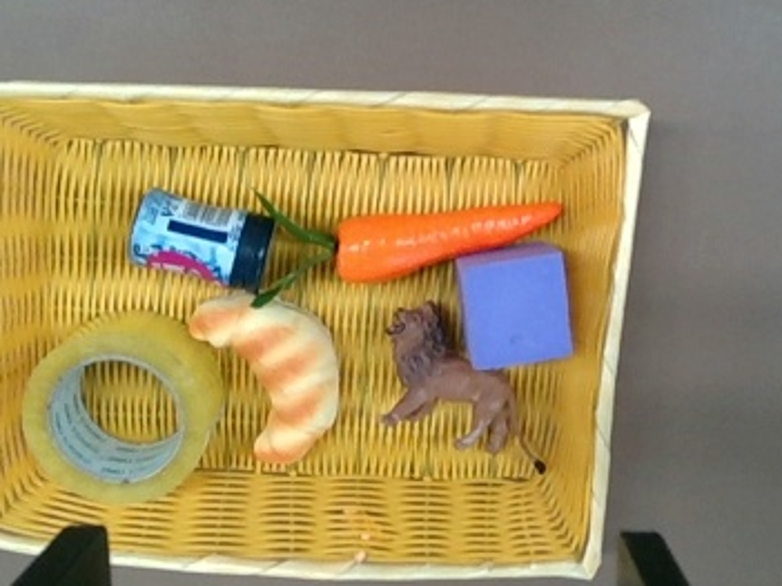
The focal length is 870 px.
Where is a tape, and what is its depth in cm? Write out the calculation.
Position in the image: (99, 466)
Edges: (78, 490), (165, 317)
Span in the image = √((165 − 78)² + (490 − 317)²) = 194 px
Physical span ≈ 11.8 cm
Distance = focal length × physical span ÷ span in the image = 870 × 11.8 ÷ 194 = 52.9 cm
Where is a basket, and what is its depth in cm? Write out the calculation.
Position in the image: (54, 165)
Edges: (283, 572), (296, 91)
Span in the image = √((296 − 283)² + (572 − 91)²) = 481 px
Physical span ≈ 27.7 cm
Distance = focal length × physical span ÷ span in the image = 870 × 27.7 ÷ 481 = 50.1 cm
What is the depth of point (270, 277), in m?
0.55
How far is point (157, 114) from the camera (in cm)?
48.8
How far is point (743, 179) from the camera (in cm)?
54.9
